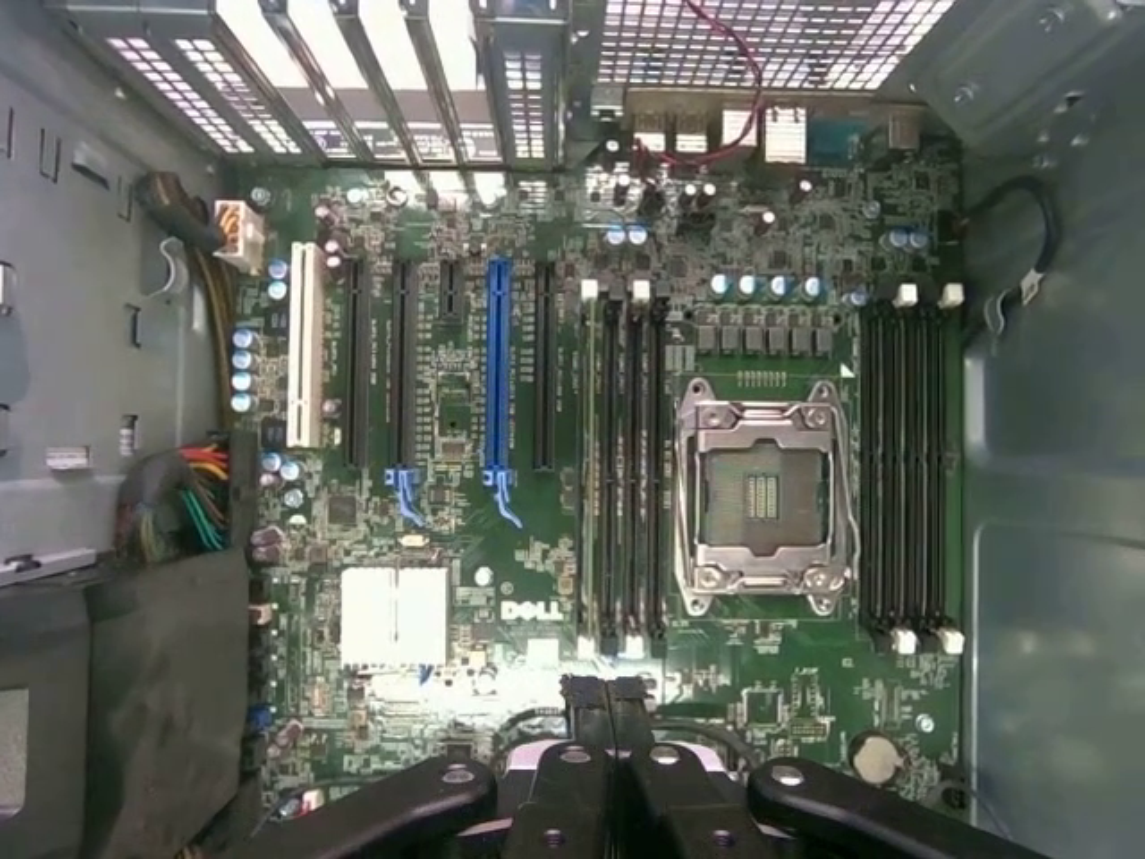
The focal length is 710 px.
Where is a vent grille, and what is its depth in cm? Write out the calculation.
Location: (770, 36)
Edges: (602, 46), (913, 46)
Apparent span = 913 - 602 = 311 px
Physical span ≈ 11.2 cm
Distance = focal length * physical span / apparent span = 710 * 11.2 / 311 = 25.6 cm
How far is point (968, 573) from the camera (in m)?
0.31
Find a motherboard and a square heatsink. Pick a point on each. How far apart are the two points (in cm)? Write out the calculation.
Motherboard: at (539, 450), depth ≈ 30.9 cm
Square heatsink: at (396, 618), depth ≈ 29.8 cm
Offset in the image plane ≈ 9.3 cm
Depth offset = 30.9 - 29.8 = 1.1 cm
Distance = sqrt(offset in the image plane^2 + depth offset^2) = sqrt(9.3^2 + 1.1^2) = 9.4 cm
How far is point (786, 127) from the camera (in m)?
0.29
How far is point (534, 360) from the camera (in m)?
0.31
